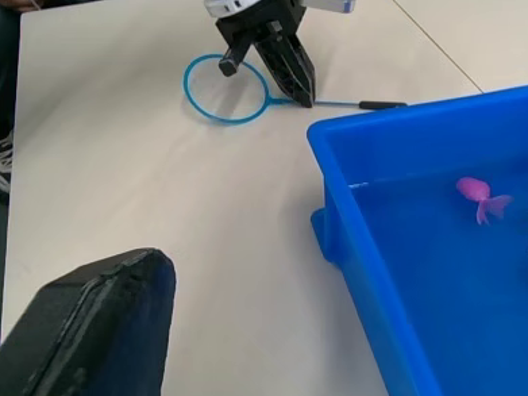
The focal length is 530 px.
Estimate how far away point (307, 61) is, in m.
0.44
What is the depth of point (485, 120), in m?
0.34
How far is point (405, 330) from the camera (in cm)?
21.9
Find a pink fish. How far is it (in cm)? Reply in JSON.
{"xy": [474, 189], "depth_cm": 35.3}
